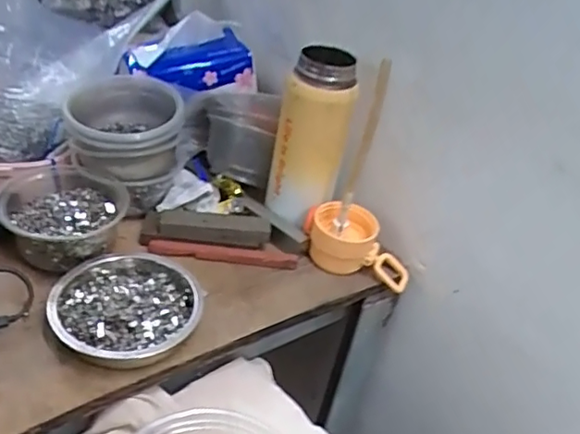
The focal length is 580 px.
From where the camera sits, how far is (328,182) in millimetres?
615

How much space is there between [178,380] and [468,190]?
30.9 centimetres

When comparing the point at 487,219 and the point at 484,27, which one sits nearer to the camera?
the point at 484,27

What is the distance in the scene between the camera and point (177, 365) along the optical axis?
48.1 cm

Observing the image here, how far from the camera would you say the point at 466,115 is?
20.10 inches

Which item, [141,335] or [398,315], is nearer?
[141,335]

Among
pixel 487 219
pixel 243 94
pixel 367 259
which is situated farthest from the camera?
pixel 243 94

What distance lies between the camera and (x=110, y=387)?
0.447 meters

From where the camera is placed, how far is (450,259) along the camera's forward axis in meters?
0.579

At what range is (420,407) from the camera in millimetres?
682

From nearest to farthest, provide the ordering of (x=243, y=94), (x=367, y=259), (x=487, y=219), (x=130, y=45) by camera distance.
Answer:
(x=487, y=219), (x=367, y=259), (x=243, y=94), (x=130, y=45)

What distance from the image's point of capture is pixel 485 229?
0.541m

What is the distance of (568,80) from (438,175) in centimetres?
13.5

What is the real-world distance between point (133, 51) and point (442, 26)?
390mm

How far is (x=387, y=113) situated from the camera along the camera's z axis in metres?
0.526

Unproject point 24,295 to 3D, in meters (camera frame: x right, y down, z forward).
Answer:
(-0.235, 0.069, 0.507)

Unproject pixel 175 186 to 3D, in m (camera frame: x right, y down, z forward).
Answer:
(-0.127, -0.034, 0.640)

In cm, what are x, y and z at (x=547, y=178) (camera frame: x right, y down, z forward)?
(20.8, -3.1, 48.2)

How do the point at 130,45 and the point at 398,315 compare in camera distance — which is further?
the point at 130,45

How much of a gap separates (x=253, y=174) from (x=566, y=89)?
332mm

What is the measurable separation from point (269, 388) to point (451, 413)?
241mm

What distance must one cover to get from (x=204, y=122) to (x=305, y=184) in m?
0.156

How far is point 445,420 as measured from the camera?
25.90 inches
